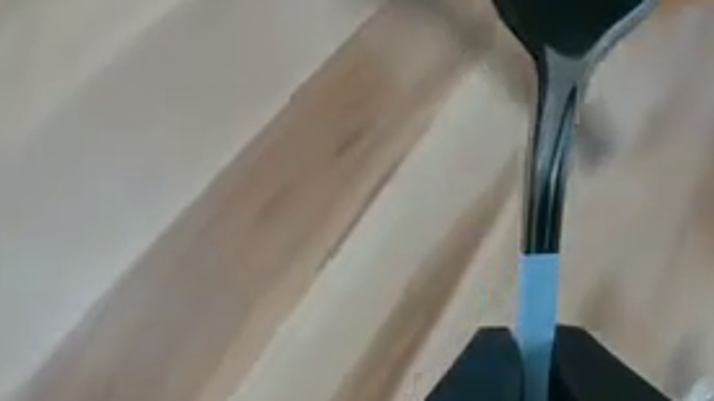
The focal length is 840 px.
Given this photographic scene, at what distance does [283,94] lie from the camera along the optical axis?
27.8cm

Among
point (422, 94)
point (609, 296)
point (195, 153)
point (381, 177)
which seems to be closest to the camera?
point (195, 153)

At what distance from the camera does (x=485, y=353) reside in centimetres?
9.4

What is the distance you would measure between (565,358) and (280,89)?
0.202 m

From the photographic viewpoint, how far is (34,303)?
0.709 ft

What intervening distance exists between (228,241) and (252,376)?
0.130 feet

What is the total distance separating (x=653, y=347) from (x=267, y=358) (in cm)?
18.8

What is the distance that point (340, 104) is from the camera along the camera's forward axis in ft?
0.954

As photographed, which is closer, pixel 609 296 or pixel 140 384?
pixel 140 384

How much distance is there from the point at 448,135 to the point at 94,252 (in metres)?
0.142

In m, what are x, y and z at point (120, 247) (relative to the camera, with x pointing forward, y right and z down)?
(0.233, -0.062, 0.013)

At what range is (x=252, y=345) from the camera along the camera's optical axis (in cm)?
24.6

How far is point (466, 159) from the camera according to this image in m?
0.320

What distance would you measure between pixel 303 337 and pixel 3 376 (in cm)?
8.3

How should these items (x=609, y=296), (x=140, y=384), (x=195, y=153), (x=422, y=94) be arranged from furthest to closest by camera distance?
(x=609, y=296) → (x=422, y=94) → (x=195, y=153) → (x=140, y=384)

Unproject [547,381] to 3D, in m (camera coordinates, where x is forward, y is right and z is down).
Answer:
(0.089, 0.021, 0.020)

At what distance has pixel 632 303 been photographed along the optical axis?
1.157 ft

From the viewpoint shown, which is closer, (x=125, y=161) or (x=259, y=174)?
(x=125, y=161)

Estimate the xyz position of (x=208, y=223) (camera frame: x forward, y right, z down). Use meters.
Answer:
(0.250, -0.042, 0.007)

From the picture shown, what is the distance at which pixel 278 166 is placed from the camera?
0.884 ft

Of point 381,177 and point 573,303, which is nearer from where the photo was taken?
point 381,177

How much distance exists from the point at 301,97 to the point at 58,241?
0.094 metres

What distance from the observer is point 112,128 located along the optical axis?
24.2 cm
